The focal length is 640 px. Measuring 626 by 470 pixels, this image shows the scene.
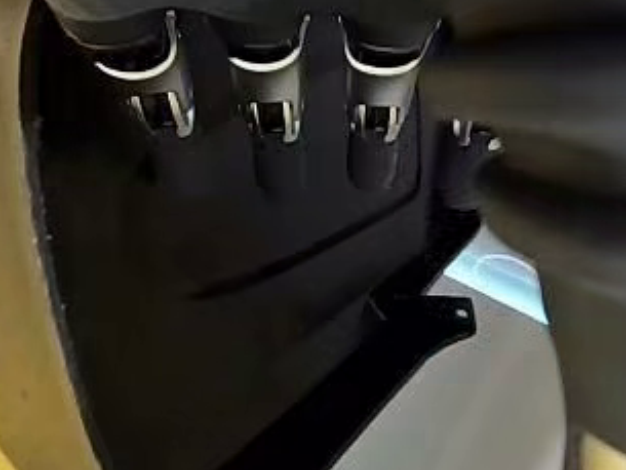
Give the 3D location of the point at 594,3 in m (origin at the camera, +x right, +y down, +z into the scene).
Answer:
(0.020, -0.017, 0.050)

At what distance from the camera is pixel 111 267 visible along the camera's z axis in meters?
0.137

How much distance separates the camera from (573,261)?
0.056 m

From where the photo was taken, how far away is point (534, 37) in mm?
54

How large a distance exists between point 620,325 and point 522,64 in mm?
23

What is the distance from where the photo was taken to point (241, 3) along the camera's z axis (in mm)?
83

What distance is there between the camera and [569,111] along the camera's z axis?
0.171 ft

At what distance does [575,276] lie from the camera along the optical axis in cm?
5.6

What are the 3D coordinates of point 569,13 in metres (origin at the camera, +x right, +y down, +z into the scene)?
(0.019, -0.016, 0.051)

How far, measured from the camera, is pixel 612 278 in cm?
5.3

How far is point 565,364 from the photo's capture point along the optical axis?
63mm

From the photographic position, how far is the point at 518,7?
0.054 meters

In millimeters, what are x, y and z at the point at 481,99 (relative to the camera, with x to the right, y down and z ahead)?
(15, -12, 59)
